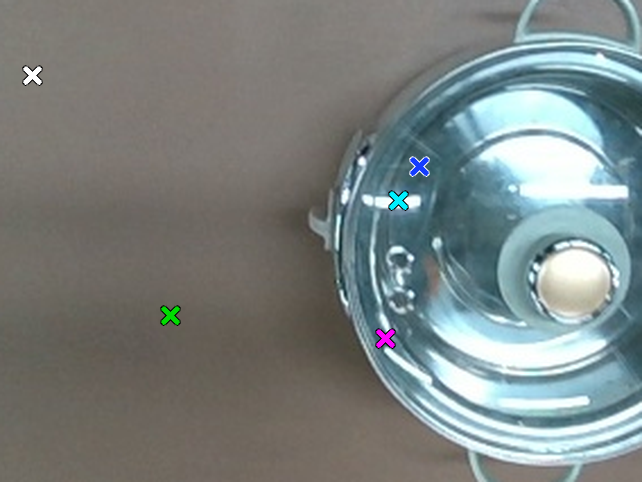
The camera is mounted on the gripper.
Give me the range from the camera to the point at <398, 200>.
52.5cm
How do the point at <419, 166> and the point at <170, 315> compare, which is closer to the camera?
the point at <419, 166>
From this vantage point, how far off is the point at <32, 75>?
62.4cm
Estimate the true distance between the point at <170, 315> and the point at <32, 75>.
18.9cm
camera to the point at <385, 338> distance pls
50.3cm
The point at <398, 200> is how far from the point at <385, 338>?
8.4cm
